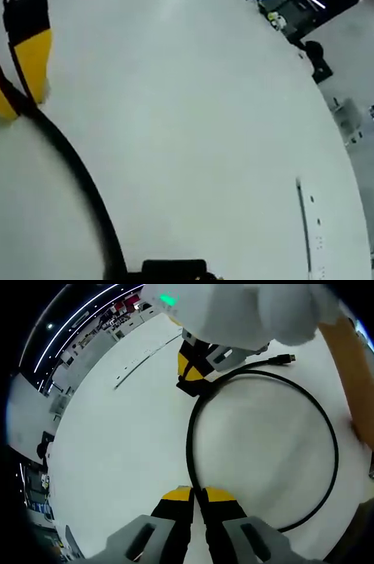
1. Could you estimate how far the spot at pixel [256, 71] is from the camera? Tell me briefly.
I'd say 0.349 m.
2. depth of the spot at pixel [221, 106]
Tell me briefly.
I'd estimate 0.216 m.
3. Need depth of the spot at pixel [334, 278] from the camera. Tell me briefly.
Looks like 0.202 m.
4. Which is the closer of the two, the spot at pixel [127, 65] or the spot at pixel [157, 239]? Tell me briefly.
The spot at pixel [157, 239] sits closer.
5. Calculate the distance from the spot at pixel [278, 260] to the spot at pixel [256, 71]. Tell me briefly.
About 0.313 m apart.
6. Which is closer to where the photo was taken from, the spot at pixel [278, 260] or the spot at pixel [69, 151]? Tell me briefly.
That would be the spot at pixel [69, 151].
